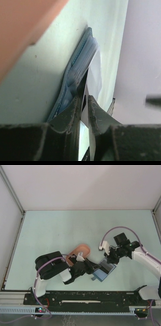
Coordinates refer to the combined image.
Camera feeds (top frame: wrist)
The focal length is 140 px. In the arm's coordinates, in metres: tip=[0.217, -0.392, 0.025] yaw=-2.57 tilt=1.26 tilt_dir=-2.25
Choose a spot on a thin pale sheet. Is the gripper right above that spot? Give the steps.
Thin pale sheet: pixel (94, 71)
Spot straight below the gripper: (67, 94)
Gap right in the image ≈ 0.035 m
Gap up in the image ≈ 0.013 m
Image right, in the arm's axes = (cos(yaw), sin(yaw)) = (cos(-2.57), sin(-2.57)) = (-0.841, -0.541)
Image up, in the arm's axes = (-sin(yaw), cos(yaw)) = (0.541, -0.841)
Move = gap right × image right + gap up × image up = 0.035 × (-0.841, -0.541) + 0.013 × (0.541, -0.841) = (-0.022, -0.030) m
New position = tip + move = (0.217, -0.392) + (-0.022, -0.030) = (0.195, -0.422) m
Distance to move = √((-0.022)² + (-0.030)²) = 0.037 m
Lined up (within 0.02 m)? 0.037 ≥ 0.02, so no
